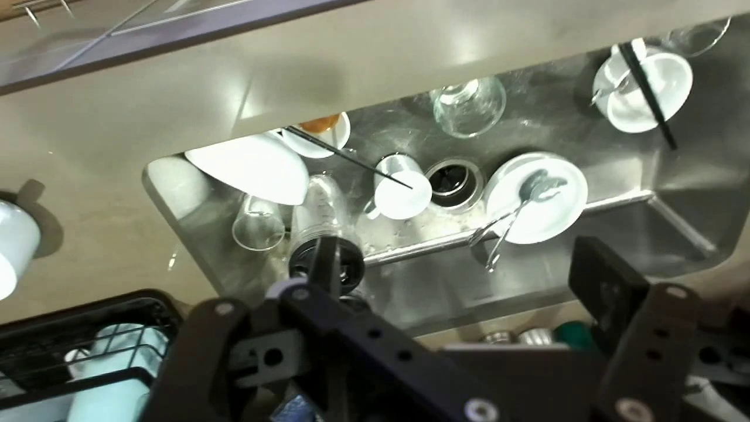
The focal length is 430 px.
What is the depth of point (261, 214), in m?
0.657
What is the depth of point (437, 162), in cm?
70.0
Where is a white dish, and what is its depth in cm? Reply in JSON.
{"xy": [251, 162], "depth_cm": 54.7}
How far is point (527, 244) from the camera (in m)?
0.775
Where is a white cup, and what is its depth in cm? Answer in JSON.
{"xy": [399, 203], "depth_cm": 65.6}
